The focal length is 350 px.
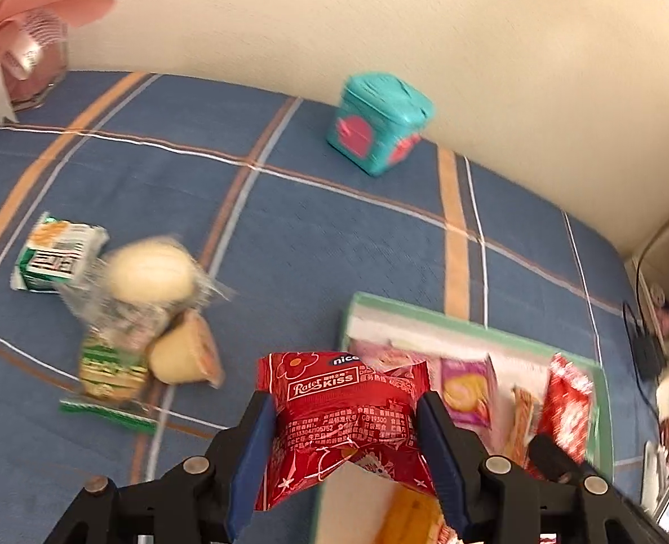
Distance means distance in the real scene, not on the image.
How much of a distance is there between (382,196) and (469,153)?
0.709 feet

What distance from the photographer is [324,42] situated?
371mm

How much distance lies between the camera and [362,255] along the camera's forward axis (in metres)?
0.287

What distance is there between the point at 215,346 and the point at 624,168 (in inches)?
24.67

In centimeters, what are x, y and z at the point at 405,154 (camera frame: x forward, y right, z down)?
(39.4, 8.4, -14.2)

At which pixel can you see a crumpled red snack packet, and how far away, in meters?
[344,421], 0.107 meters

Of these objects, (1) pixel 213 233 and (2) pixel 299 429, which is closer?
(2) pixel 299 429

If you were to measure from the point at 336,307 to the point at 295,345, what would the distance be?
4.4cm

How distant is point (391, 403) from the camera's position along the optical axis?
0.367ft

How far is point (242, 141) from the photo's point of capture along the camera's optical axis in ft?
1.068

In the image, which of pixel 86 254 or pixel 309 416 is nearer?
pixel 309 416

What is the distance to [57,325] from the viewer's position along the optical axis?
0.186m

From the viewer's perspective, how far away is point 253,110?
0.361 meters

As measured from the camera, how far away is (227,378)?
0.208 metres

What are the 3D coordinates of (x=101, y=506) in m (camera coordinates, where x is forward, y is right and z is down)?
(0.051, -0.054, 0.050)

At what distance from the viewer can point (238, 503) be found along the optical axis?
2.55 inches

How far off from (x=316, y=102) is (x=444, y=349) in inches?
13.12

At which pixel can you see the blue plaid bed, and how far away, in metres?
(61,205), 0.233 metres

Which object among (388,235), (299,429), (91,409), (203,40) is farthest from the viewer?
(203,40)
